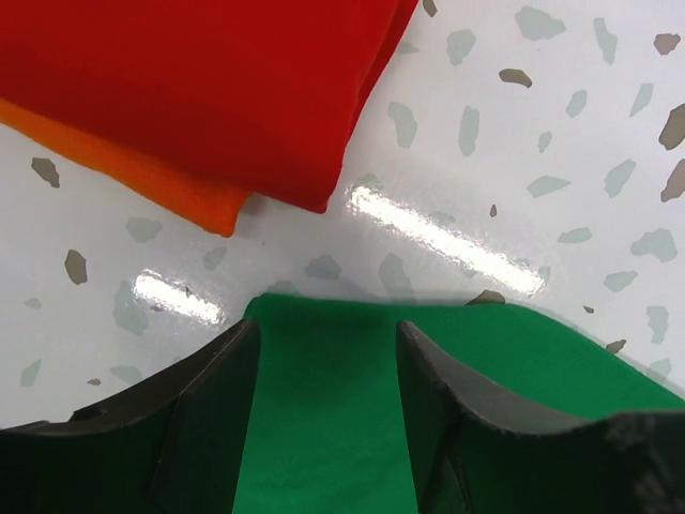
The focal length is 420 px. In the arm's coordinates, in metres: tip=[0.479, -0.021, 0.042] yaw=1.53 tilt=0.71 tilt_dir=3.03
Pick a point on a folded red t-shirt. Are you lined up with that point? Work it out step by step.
Folded red t-shirt: pixel (194, 87)
Where the gripper would land if lowered vertically: (325, 311)
Offset right in the picture ≈ -0.037 m
Offset up in the picture ≈ 0.076 m
Picture right, in the arm's axes = (cos(yaw), sin(yaw)) = (cos(1.53), sin(1.53)) = (0.041, 0.999)
Picture up, in the arm's axes = (-sin(yaw), cos(yaw)) = (-0.999, 0.041)
Move = offset right × picture right + offset up × picture up = -0.037 × (0.041, 0.999) + 0.076 × (-0.999, 0.041) = (-0.077, -0.034) m
Goal = tip + move = (0.479, -0.021) + (-0.077, -0.034) = (0.402, -0.055) m
Distance to move = √((-0.077)² + (-0.034)²) = 0.084 m
Lined up (within 0.02 m)? 0.084 ≥ 0.02, so no
